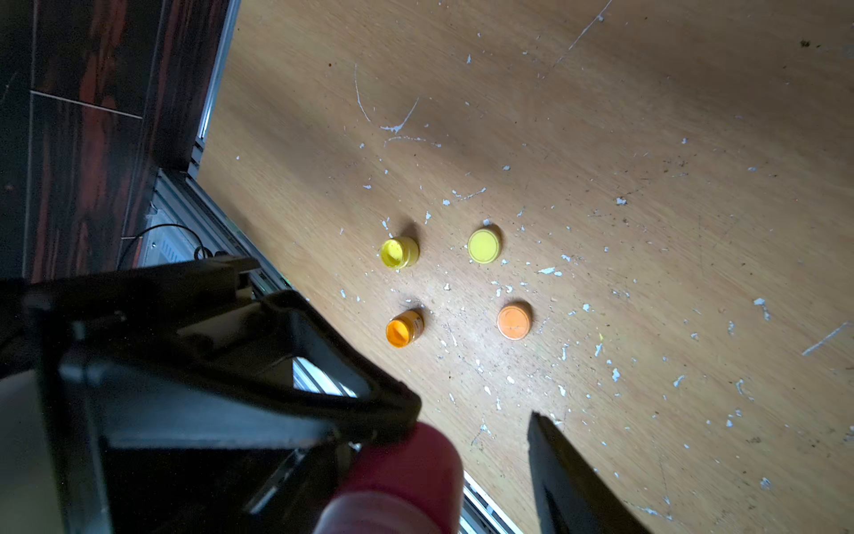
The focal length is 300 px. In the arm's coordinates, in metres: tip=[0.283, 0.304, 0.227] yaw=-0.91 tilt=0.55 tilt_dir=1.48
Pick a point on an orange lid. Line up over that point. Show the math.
Orange lid: pixel (514, 321)
Going straight down, the gripper lands at: (433, 434)
Error right in the picture ≈ -0.008 m (measured in the arm's xy plane; from this camera angle, the point appears right of the landing spot)
Error up in the picture ≈ -0.020 m (measured in the arm's xy plane; from this camera angle, the point appears above the landing spot)
Picture right, in the arm's axes = (cos(yaw), sin(yaw)) = (cos(-0.91), sin(-0.91)) = (0.614, -0.790)
Picture up, in the arm's axes = (-sin(yaw), cos(yaw)) = (0.790, 0.614)
Move = error right · picture right + error up · picture up = -0.008 · (0.614, -0.790) + (-0.020) · (0.790, 0.614) = (-0.021, -0.006) m
Goal = tip + move = (0.283, 0.304) + (-0.021, -0.006) = (0.262, 0.298) m
Distance to move = √((-0.021)² + (-0.006)²) = 0.022 m
Lined up already (within 0.02 m)? 0.022 ≥ 0.02, so no
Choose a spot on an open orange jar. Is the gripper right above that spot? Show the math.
Open orange jar: pixel (404, 328)
Going straight down, the gripper lands at: (433, 434)
Error right in the picture ≈ -0.121 m
Error up in the picture ≈ -0.037 m (measured in the arm's xy plane; from this camera angle, the point appears above the landing spot)
Picture right, in the arm's axes = (cos(yaw), sin(yaw)) = (cos(-0.91), sin(-0.91)) = (0.614, -0.790)
Picture up, in the arm's axes = (-sin(yaw), cos(yaw)) = (0.790, 0.614)
Move = error right · picture right + error up · picture up = -0.121 · (0.614, -0.790) + (-0.037) · (0.790, 0.614) = (-0.104, 0.073) m
Goal = tip + move = (0.283, 0.304) + (-0.104, 0.073) = (0.179, 0.377) m
Distance to move = √((-0.104)² + 0.073²) = 0.127 m
Lined up (within 0.02 m)? 0.127 ≥ 0.02, so no
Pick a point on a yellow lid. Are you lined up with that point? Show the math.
Yellow lid: pixel (484, 246)
Going straight down, the gripper lands at: (433, 434)
Error right in the picture ≈ -0.040 m (measured in the arm's xy plane; from this camera angle, the point appears right of the landing spot)
Error up in the picture ≈ 0.048 m
Picture right, in the arm's axes = (cos(yaw), sin(yaw)) = (cos(-0.91), sin(-0.91)) = (0.614, -0.790)
Picture up, in the arm's axes = (-sin(yaw), cos(yaw)) = (0.790, 0.614)
Move = error right · picture right + error up · picture up = -0.040 · (0.614, -0.790) + 0.048 · (0.790, 0.614) = (0.013, 0.061) m
Goal = tip + move = (0.283, 0.304) + (0.013, 0.061) = (0.296, 0.365) m
Distance to move = √(0.013² + 0.061²) = 0.062 m
Lined up (within 0.02 m)? 0.062 ≥ 0.02, so no
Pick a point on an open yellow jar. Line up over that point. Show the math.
Open yellow jar: pixel (399, 252)
Going straight down, the gripper lands at: (433, 434)
Error right in the picture ≈ -0.130 m
Error up in the picture ≈ 0.039 m
Picture right, in the arm's axes = (cos(yaw), sin(yaw)) = (cos(-0.91), sin(-0.91)) = (0.614, -0.790)
Picture up, in the arm's axes = (-sin(yaw), cos(yaw)) = (0.790, 0.614)
Move = error right · picture right + error up · picture up = -0.130 · (0.614, -0.790) + 0.039 · (0.790, 0.614) = (-0.049, 0.127) m
Goal = tip + move = (0.283, 0.304) + (-0.049, 0.127) = (0.234, 0.431) m
Distance to move = √((-0.049)² + 0.127²) = 0.136 m
Lined up already (within 0.02 m)? 0.136 ≥ 0.02, so no
